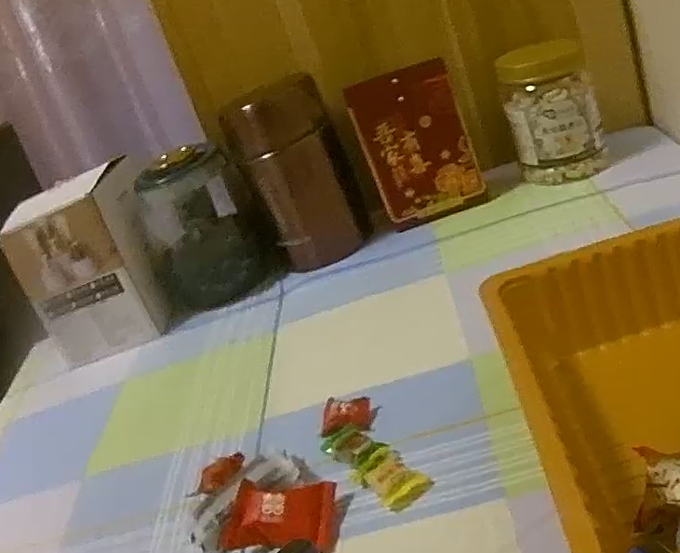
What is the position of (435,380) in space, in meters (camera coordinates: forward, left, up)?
(0.494, -0.069, -0.074)

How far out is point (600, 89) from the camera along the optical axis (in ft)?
2.492

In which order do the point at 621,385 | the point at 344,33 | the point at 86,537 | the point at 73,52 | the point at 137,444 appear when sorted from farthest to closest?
1. the point at 73,52
2. the point at 344,33
3. the point at 137,444
4. the point at 86,537
5. the point at 621,385

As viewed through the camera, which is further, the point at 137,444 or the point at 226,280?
the point at 226,280

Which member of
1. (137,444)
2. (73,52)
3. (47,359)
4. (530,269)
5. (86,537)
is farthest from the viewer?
(73,52)

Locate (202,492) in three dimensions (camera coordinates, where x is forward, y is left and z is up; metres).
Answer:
(0.475, 0.102, -0.150)

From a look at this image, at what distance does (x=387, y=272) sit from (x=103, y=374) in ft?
1.082

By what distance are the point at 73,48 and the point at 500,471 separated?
60.85 inches

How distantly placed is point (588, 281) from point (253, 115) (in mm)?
391

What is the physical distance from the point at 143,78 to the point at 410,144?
111.3cm

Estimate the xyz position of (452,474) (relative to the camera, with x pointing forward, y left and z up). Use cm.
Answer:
(40.3, -6.6, -11.8)

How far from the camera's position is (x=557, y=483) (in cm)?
28.1

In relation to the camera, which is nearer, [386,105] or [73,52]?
[386,105]

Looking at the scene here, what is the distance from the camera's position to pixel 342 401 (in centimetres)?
48.6

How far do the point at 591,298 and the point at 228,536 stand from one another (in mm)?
281

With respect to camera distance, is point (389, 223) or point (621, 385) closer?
point (621, 385)

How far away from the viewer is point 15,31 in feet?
5.028

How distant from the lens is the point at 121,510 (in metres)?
0.507

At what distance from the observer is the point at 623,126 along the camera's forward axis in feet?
2.545

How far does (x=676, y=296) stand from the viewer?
17.15 inches

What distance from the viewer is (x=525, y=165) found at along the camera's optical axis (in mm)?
729

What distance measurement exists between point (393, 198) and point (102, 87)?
3.806 ft

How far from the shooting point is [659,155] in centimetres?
68.5
